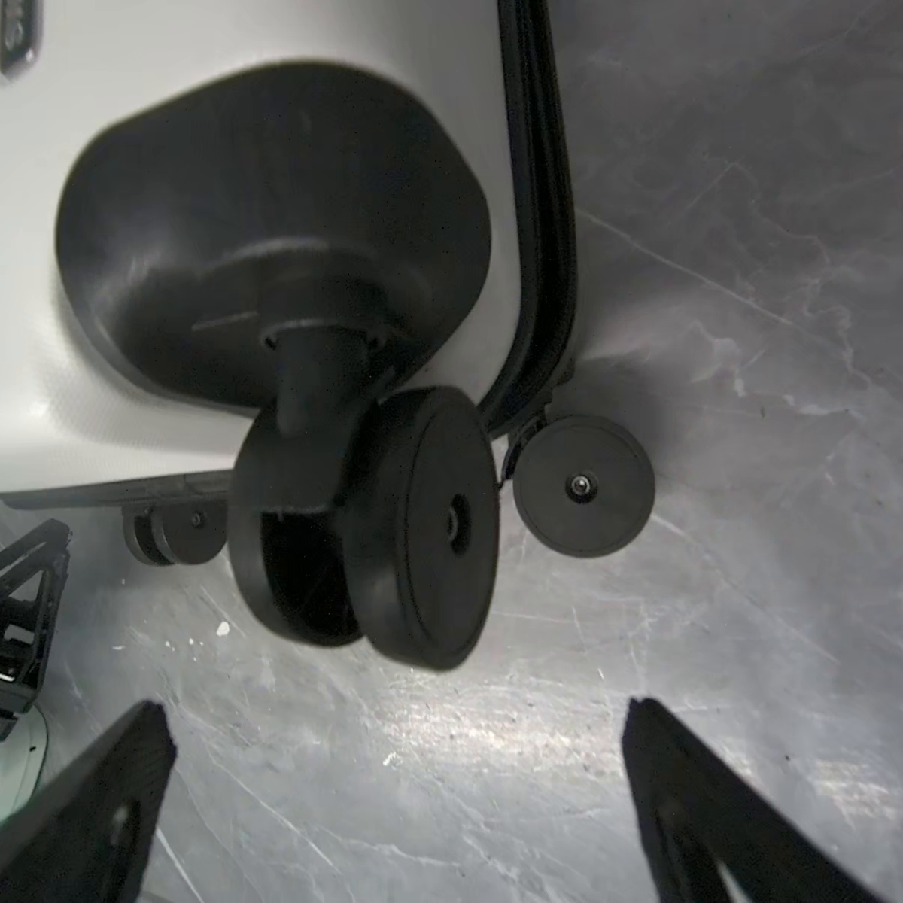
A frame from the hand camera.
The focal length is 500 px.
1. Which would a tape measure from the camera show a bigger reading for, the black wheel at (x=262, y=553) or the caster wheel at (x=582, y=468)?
The caster wheel
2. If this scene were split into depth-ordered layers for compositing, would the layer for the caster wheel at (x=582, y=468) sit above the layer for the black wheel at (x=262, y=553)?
No
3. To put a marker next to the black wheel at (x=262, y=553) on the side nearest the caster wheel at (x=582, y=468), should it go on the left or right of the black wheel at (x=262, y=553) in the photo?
Right
